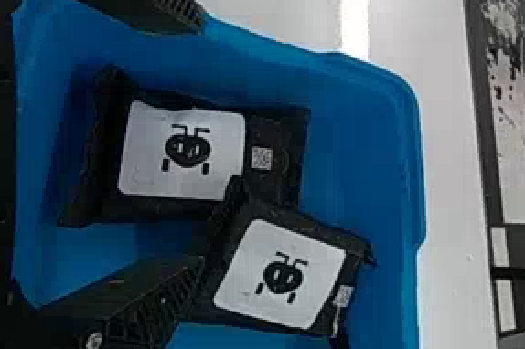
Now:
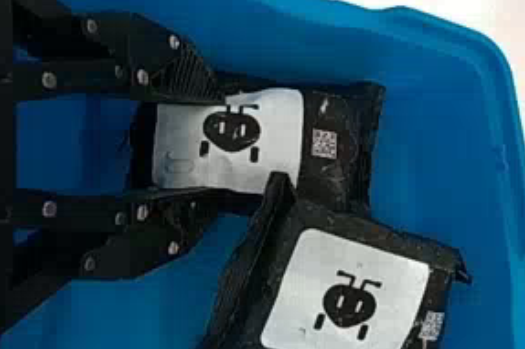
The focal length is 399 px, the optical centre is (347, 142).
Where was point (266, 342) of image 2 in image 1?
[217, 303]
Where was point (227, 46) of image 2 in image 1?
[194, 70]
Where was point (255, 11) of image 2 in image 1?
[221, 49]
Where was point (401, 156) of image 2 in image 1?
[330, 163]
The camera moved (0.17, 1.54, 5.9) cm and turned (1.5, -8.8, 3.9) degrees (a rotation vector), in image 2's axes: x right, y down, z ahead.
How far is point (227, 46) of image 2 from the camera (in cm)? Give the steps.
In image 1: (194, 70)
Lens distortion: small
Without the rotation = (194, 70) rotated by (-1.5, 8.8, -3.9) degrees = (257, 92)
Parallax in y = 92 - 46 = 46 px
Pixels from centre = 92 - 142 = -50 px
Depth = (focal length * move down - pixels from centre * move ahead) / parallax = (399 * 1.54 - (-50) * 5.9) / 46 = (614.46 - (-295)) / 46 = 909.46 / 46 = 19.8 cm
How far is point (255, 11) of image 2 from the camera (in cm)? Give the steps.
In image 1: (221, 49)
Lens distortion: small
Without the rotation = (221, 49) rotated by (-1.5, 8.8, -3.9) degrees = (281, 69)
Parallax in y = 69 - 11 = 58 px
Pixels from centre = 69 - 142 = -73 px
Depth = (focal length * move down - pixels from centre * move ahead) / parallax = (399 * 1.54 - (-73) * 5.9) / 58 = (614.46 - (-430.7)) / 58 = 1045.16 / 58 = 18.0 cm
